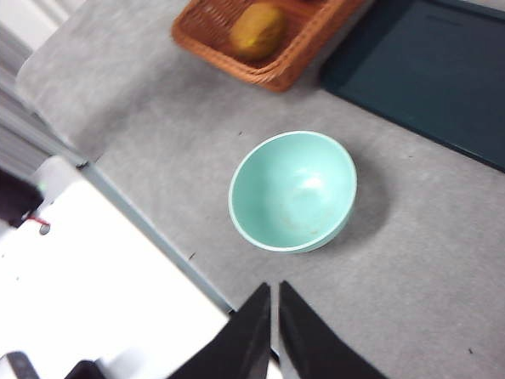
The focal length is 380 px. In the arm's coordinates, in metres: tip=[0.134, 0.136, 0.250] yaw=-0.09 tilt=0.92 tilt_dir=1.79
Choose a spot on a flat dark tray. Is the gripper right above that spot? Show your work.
Flat dark tray: at (445, 76)
Going straight down, the gripper lands at: (375, 364)
Error right in the image ~ 0.103 m
Error up in the image ~ 0.269 m
Image right, in the arm's axes = (cos(yaw), sin(yaw)) = (cos(-0.09), sin(-0.09)) = (0.996, -0.090)
Image up, in the arm's axes = (-sin(yaw), cos(yaw)) = (0.090, 0.996)
Move = error right * image right + error up * image up = 0.103 * (0.996, -0.090) + 0.269 * (0.090, 0.996) = (0.127, 0.259) m
New position = tip + move = (0.134, 0.136) + (0.127, 0.259) = (0.261, 0.395) m
Length of the move = sqrt(0.127**2 + 0.259**2) = 0.288 m
Lined up (within 0.02 m)? 0.288 >= 0.02, so no
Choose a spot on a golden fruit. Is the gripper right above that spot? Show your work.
Golden fruit: at (256, 28)
Going straight down, the gripper lands at: (375, 364)
Error right in the image ~ -0.085 m
Error up in the image ~ 0.360 m
Image right, in the arm's axes = (cos(yaw), sin(yaw)) = (cos(-0.09), sin(-0.09)) = (0.996, -0.090)
Image up, in the arm's axes = (-sin(yaw), cos(yaw)) = (0.090, 0.996)
Move = error right * image right + error up * image up = -0.085 * (0.996, -0.090) + 0.360 * (0.090, 0.996) = (-0.052, 0.366) m
New position = tip + move = (0.134, 0.136) + (-0.052, 0.366) = (0.082, 0.502) m
Length of the move = sqrt((-0.052)**2 + 0.366**2) = 0.370 m
Lined up (within 0.02 m)? 0.370 >= 0.02, so no
